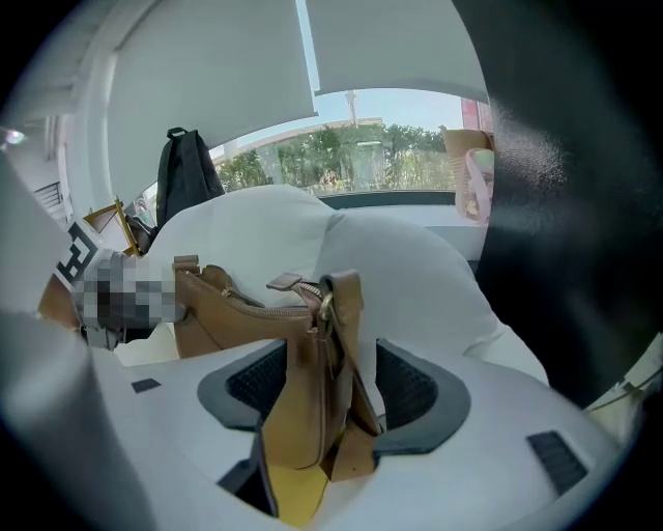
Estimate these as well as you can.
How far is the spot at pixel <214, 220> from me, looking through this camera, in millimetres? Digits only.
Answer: 250
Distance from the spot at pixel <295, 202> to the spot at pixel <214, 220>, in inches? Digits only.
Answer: 6.5
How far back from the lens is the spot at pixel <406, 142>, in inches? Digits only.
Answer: 19.6
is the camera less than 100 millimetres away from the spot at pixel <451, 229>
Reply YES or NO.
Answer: NO
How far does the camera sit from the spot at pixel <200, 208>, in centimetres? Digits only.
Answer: 26.4
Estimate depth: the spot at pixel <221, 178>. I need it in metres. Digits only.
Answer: 0.618
